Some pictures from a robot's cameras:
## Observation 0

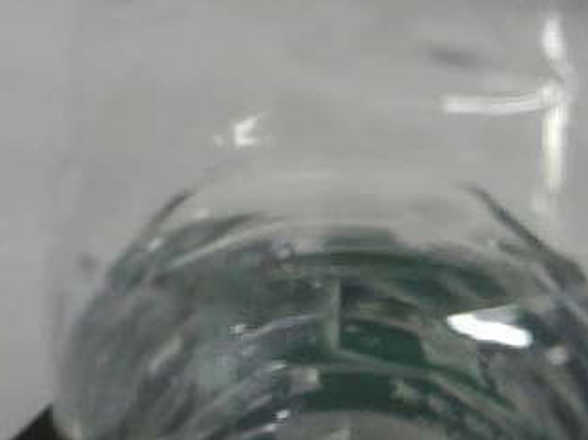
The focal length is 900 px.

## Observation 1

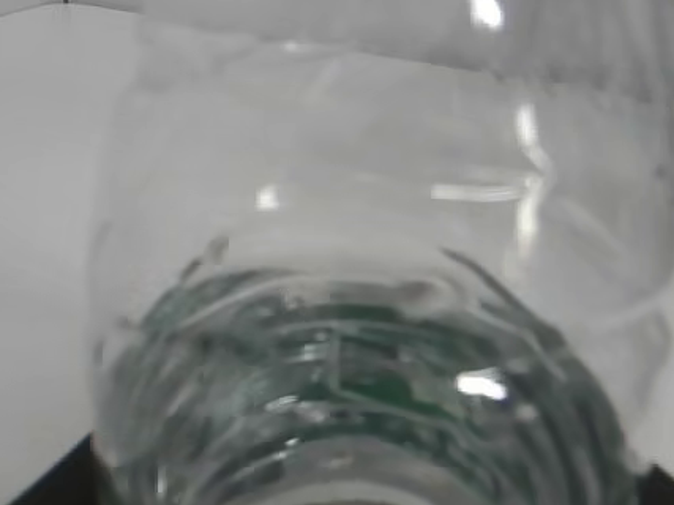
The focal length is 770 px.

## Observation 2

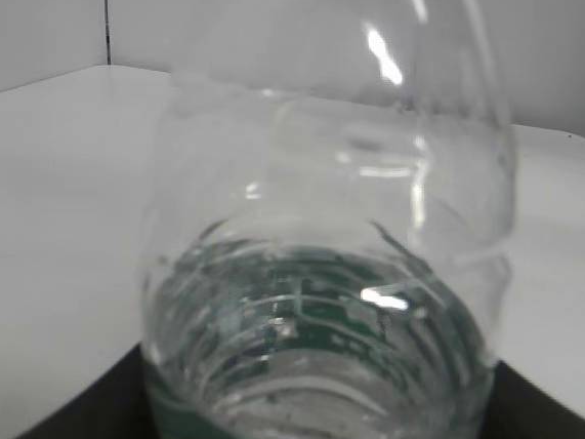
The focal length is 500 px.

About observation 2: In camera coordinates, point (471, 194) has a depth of 362 millimeters.
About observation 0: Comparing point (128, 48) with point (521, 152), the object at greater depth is point (128, 48).
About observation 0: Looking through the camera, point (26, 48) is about 396 millimeters away.
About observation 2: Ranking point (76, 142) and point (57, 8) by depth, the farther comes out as point (57, 8).
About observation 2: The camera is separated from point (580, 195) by 380 millimeters.
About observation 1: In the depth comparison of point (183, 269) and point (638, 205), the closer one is point (183, 269).
